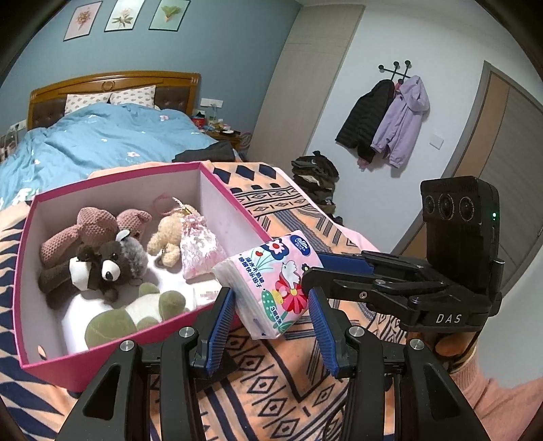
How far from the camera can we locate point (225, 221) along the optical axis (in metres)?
0.302

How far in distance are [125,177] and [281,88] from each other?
7.343ft

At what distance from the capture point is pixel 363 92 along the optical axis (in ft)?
4.116

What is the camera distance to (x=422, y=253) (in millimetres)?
1224

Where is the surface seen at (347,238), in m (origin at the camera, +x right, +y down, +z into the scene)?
(0.182, -0.001, 0.491)

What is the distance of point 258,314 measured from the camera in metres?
0.111

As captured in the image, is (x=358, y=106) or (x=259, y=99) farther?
(x=259, y=99)

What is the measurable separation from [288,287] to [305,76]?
2.214 m

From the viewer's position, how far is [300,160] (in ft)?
5.311

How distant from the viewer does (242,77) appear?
174.4 cm

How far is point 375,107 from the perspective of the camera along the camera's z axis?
3.783 ft

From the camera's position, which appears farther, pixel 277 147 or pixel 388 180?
pixel 277 147

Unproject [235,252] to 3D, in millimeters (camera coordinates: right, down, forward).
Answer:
(-55, 20, 300)

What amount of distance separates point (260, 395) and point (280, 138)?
7.292ft

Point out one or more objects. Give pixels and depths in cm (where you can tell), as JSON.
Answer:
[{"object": "pink tissue pack", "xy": [272, 271], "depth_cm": 12.2}, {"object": "pink box", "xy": [68, 366]}, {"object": "lace pouch", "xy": [200, 244]}, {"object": "pink sleeve", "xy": [502, 400]}]

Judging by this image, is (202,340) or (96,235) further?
(96,235)

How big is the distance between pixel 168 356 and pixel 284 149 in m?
2.196

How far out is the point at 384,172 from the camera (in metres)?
1.339
